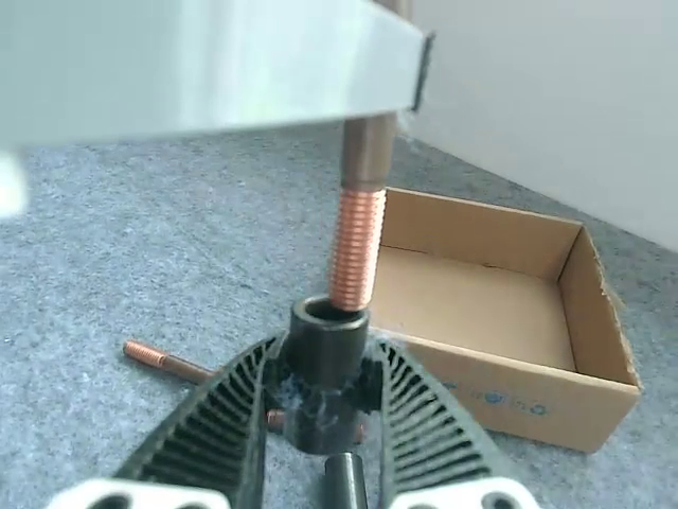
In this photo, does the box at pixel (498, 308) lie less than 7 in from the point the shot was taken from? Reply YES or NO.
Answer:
NO
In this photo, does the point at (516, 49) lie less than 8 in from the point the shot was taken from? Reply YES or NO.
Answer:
NO
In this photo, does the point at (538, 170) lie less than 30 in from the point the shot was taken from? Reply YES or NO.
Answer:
YES
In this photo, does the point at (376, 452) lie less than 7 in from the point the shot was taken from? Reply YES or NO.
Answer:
NO
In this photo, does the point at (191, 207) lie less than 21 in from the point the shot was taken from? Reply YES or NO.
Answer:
YES
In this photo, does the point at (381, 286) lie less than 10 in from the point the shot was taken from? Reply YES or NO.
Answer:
NO
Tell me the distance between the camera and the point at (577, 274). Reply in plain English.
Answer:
In camera coordinates, the point at (577, 274) has a depth of 13 in.
